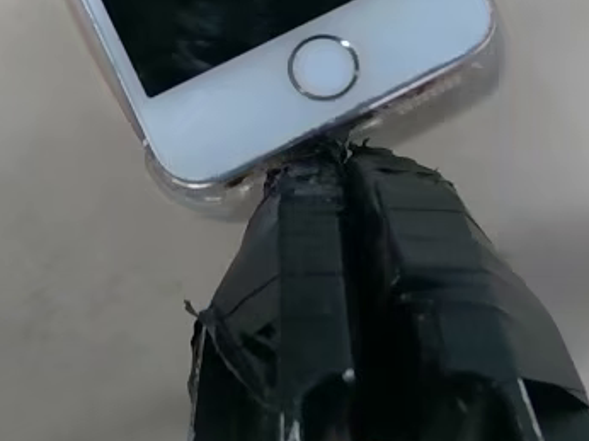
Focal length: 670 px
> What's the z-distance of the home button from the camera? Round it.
About 4 in from the camera.
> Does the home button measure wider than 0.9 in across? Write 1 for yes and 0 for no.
0
